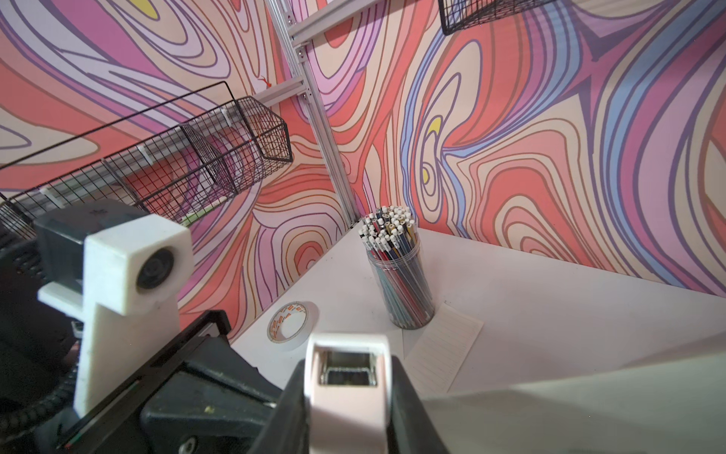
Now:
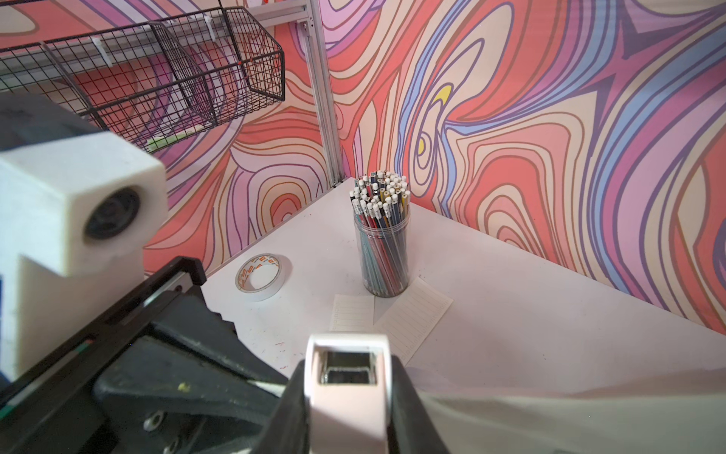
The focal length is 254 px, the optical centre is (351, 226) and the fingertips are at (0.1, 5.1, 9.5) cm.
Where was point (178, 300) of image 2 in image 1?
[206, 342]
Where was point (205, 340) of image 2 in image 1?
[227, 372]
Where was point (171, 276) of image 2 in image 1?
[202, 327]
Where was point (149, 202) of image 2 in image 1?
[180, 258]
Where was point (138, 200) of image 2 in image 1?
[172, 258]
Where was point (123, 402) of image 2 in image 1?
[162, 428]
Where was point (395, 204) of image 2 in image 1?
[401, 234]
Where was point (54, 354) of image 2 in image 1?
[112, 394]
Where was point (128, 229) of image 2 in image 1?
[166, 280]
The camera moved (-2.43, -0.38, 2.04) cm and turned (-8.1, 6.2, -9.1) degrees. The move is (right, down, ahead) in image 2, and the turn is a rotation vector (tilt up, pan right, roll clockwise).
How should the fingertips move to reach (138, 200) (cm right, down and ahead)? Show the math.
Match in image 1: (172, 258)
Lens distortion: small, but non-square pixels can throw off triangulation
Depth ≈ 8.6 cm
Right of the camera = (x - centre x) * depth / focal length = (138 - 351) * 8.6 / 254 = -7.2 cm
Down from the camera = (y - centre y) * depth / focal length = (200 - 226) * 8.6 / 254 = -0.9 cm
Offset = (right, down, depth) - fingertips = (-7.2, -0.9, 8.6) - (0.1, 5.1, 9.5) = (-7.3, -6.0, -0.9) cm
Would the fingertips close on that exact spot? no
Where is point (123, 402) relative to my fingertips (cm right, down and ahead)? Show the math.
Match in image 1: (162, 428)
Lens distortion: small, but non-square pixels can throw off triangulation
Depth ≈ 9.4 cm
Right of the camera ≈ -8.4 cm
Down from the camera ≈ 6.1 cm
Offset = (right, down, depth) - fingertips = (-8.4, 6.1, 9.4) - (0.1, 5.1, 9.5) = (-8.5, 1.0, -0.1) cm
Would the fingertips close on that exact spot? no
